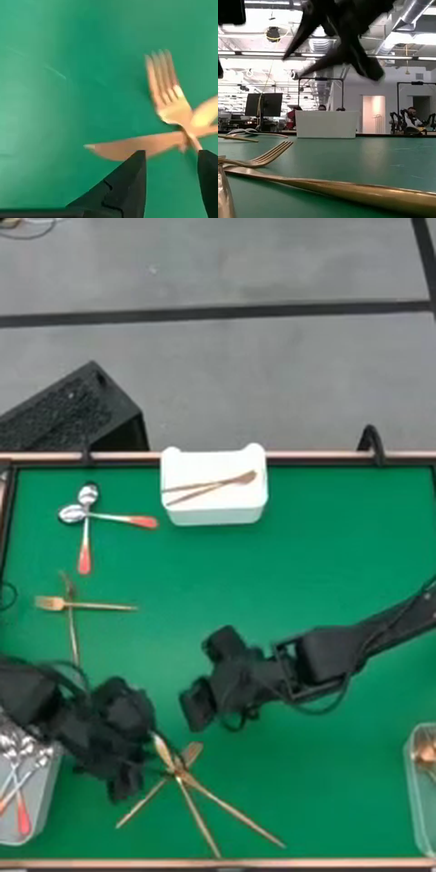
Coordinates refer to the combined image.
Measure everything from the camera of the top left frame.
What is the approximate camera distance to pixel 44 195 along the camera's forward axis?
15.1cm

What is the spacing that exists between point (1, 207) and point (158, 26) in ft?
0.539

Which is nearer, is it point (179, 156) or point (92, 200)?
point (92, 200)

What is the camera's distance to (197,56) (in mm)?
191

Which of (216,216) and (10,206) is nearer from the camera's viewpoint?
(216,216)

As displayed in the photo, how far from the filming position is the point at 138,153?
10.3 cm

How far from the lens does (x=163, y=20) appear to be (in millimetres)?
194

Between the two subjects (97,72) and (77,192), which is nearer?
(77,192)

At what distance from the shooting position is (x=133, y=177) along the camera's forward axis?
0.248ft

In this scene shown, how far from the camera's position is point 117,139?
0.543ft

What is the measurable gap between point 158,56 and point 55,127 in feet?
0.301

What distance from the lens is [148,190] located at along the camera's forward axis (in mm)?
161

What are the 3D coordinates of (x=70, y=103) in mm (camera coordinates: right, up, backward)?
(-24, 4, -167)

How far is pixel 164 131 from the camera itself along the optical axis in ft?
0.563

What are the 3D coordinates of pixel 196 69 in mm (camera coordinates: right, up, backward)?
(71, 32, -188)

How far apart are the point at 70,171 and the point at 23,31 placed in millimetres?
98

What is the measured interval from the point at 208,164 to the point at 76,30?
135mm
